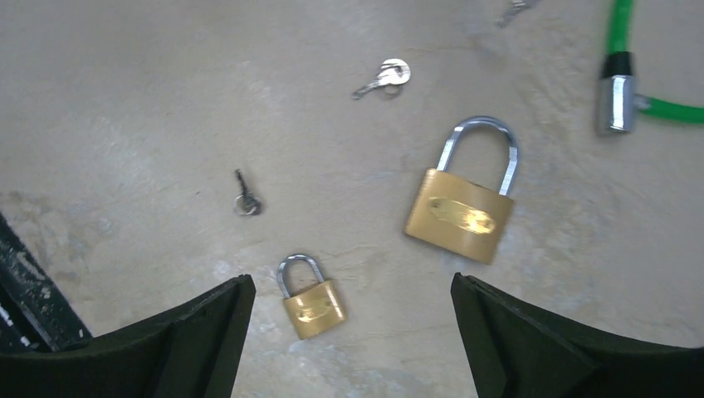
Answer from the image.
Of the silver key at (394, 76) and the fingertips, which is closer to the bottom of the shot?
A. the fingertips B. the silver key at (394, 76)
A
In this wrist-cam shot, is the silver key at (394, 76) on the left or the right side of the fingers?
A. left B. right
B
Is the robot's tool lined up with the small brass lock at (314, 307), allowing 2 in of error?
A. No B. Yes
A
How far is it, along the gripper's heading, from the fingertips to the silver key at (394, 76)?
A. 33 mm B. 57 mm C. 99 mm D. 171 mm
D
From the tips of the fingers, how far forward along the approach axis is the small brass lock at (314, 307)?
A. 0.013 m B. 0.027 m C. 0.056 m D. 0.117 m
C
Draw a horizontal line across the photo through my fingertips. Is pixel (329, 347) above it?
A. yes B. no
B
